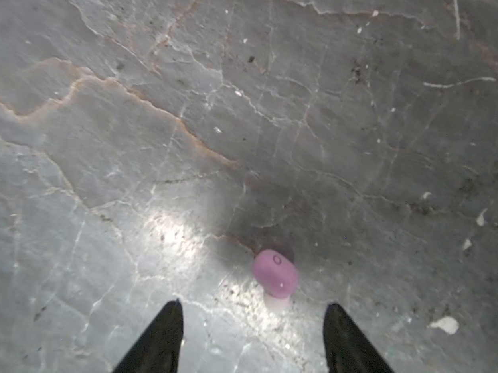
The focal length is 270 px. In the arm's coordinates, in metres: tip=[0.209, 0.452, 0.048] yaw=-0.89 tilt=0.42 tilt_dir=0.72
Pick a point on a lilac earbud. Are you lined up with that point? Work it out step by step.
Lilac earbud: pixel (274, 275)
Going straight down, the gripper lands at: (259, 282)
Offset right in the image ≈ 0.007 m
Offset up in the image ≈ 0.004 m
Image right, in the arm's axes = (cos(yaw), sin(yaw)) = (cos(-0.89), sin(-0.89)) = (0.629, -0.777)
Image up, in the arm's axes = (-sin(yaw), cos(yaw)) = (0.777, 0.629)
Move = offset right × image right + offset up × image up = 0.007 × (0.629, -0.777) + 0.004 × (0.777, 0.629) = (0.008, -0.003) m
Target = tip + move = (0.209, 0.452) + (0.008, -0.003) = (0.217, 0.449) m
Distance to move = √(0.008² + (-0.003)²) = 0.009 m
Lined up (within 0.02 m)? 0.009 < 0.02, so yes
